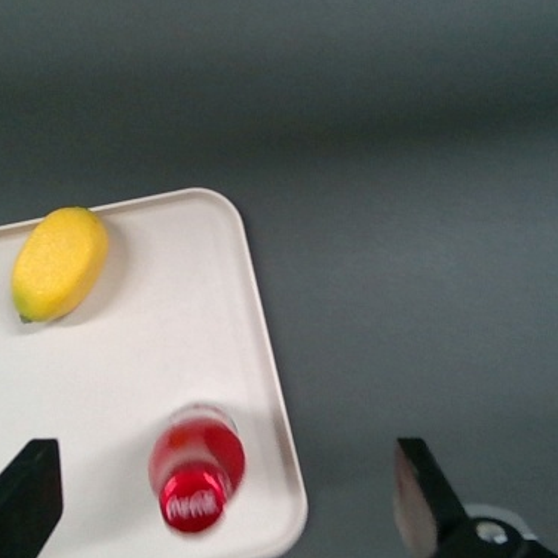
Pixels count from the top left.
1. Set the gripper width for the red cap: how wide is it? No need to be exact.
Around 37 mm, I'd say.
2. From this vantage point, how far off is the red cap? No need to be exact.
It's roughly 311 mm from the lens.
